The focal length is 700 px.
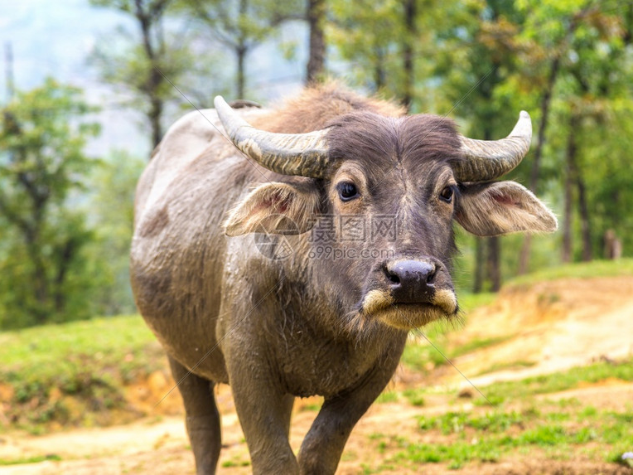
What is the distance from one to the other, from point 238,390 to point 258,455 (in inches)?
15.1

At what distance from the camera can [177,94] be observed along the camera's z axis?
2445 cm

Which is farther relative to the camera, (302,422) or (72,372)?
(72,372)

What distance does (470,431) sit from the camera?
6.70 m

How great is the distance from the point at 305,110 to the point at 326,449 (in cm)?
207

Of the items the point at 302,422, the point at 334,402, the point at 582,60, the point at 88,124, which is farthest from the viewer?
the point at 88,124

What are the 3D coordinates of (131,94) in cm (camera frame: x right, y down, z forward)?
(-623, -480, 2348)

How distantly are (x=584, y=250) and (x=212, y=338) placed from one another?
2203 cm

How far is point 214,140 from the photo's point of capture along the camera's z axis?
569cm

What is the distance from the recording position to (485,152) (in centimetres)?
381

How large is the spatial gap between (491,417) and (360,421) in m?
1.40

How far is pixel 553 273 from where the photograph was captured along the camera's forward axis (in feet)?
49.2

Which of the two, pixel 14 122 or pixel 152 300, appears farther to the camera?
pixel 14 122

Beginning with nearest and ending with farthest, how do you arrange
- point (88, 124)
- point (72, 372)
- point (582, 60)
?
point (72, 372) → point (582, 60) → point (88, 124)

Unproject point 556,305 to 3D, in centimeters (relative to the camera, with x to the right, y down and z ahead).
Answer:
(431, 122, 1244)

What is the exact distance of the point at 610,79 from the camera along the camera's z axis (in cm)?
2108

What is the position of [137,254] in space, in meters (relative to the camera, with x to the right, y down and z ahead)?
(-1.43, 0.14, 5.60)

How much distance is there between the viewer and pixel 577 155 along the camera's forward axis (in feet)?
76.0

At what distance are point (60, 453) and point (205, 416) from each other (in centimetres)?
402

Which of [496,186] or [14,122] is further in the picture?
[14,122]

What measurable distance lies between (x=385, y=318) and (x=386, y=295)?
0.16m

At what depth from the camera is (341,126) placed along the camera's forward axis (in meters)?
3.77

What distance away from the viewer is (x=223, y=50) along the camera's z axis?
27202 millimetres
